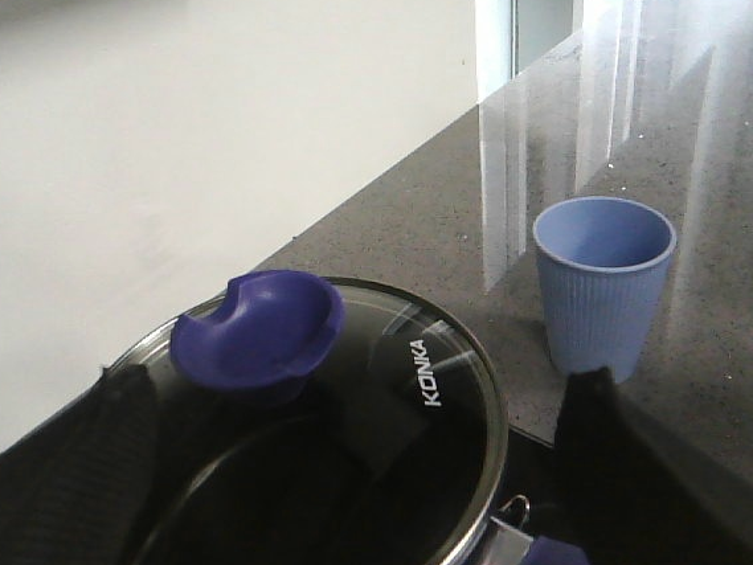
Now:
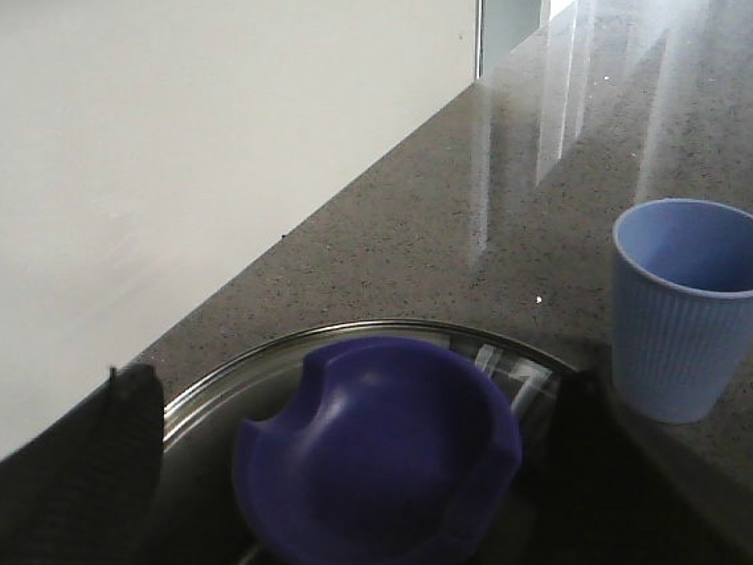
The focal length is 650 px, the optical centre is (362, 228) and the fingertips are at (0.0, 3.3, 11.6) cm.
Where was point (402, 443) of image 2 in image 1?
[278, 330]
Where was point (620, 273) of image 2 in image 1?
[538, 257]
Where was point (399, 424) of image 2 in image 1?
[280, 320]
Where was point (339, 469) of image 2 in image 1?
[237, 342]
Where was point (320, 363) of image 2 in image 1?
[238, 284]
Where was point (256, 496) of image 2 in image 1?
[181, 350]
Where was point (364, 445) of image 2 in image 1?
[255, 330]
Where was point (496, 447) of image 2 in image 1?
[327, 326]
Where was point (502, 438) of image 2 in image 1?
[331, 320]
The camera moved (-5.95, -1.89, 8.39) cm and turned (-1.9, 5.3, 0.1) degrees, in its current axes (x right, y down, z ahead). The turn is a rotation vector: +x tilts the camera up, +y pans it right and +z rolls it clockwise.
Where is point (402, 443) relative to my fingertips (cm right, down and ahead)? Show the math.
Match in image 1: (278, 330)
Lens distortion: small
Without the rotation = (278, 330) rotated by (1.9, -5.3, -0.1) degrees = (217, 310)
Disparity in x = 217 − 402 = -185 px
Pixels from centre = 217 − 362 = -145 px
Depth = (focal length × move right − pixels from centre × move ahead) / disparity = (650 × (-5.95) − (-145) × 8.39) / (-185) = (-3867.5 − (-1216.55)) / (-185) = -2650.95 / (-185) = 14.3 cm
Right of the camera = (x − centre x) × depth / focal length = (402 − 362) × 14.3 / 650 = 0.9 cm
Down from the camera = (y − centre y) × depth / focal length = (443 − 228) × 14.3 / 650 = 4.7 cm
Offset = (right, down, depth) − fingertips = (0.9, 4.7, 14.3) − (0.0, 3.3, 11.6) = (0.9, 1.4, 2.7) cm
Would closing now pinch that exact spot? no
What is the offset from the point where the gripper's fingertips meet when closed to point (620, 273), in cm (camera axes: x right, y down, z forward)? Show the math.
Match in image 1: (538, 257)
Lens distortion: small
Without the rotation = (538, 257) rotated by (1.9, -5.3, -0.1) degrees = (475, 235)
Disparity in x = 475 − 620 = -145 px
Pixels from centre = 475 − 362 = 113 px
Depth = (focal length × move right − pixels from centre × move ahead) / disparity = (650 × (-5.95) − 113 × 8.39) / (-145) = (-3867.5 − 948.07) / (-145) = -4815.57 / (-145) = 33.2 cm
Right of the camera = (x − centre x) × depth / focal length = (620 − 362) × 33.2 / 650 = 13.2 cm
Down from the camera = (y − centre y) × depth / focal length = (273 − 228) × 33.2 / 650 = 2.3 cm
Offset = (right, down, depth) − fingertips = (13.2, 2.3, 33.2) − (0.0, 3.3, 11.6) = (13.2, -1.0, 21.6) cm
Would closing now pinch that exact spot? no
